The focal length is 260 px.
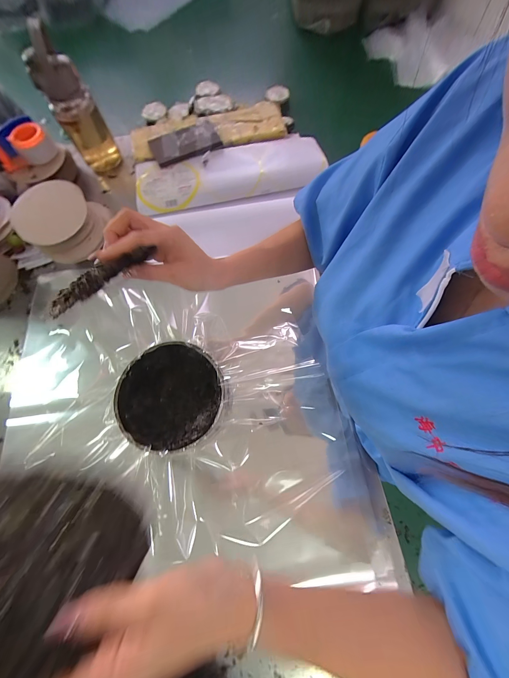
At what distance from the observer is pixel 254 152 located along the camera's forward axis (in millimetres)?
672

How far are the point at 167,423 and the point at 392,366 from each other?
0.384 m

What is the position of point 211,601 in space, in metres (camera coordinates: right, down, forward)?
(-0.032, 0.192, 0.188)

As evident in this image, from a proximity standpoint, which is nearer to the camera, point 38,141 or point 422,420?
point 422,420

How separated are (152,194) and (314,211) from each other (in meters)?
0.462

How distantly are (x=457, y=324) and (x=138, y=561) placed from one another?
33.7 centimetres

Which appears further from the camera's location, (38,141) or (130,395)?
(38,141)

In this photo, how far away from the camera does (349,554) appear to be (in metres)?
0.397

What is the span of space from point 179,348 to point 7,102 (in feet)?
6.355

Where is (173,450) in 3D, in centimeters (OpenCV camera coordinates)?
(-13.0, 18.0, 41.0)

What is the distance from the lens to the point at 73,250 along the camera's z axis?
54.5cm

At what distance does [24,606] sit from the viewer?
181mm

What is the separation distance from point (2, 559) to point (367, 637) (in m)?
0.298

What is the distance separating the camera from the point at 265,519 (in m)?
0.411

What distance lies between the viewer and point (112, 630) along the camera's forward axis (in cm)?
18.0

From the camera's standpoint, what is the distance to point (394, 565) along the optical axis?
39.6 centimetres

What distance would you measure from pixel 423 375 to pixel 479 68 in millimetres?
237

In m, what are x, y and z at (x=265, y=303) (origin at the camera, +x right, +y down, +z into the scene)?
(0.029, -0.090, 0.650)

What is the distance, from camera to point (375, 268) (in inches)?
10.58

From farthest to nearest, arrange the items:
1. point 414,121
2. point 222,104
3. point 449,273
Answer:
point 222,104
point 414,121
point 449,273

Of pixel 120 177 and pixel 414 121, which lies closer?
pixel 414 121

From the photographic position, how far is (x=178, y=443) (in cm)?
42.8

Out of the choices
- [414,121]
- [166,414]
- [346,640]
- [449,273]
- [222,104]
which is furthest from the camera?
[222,104]
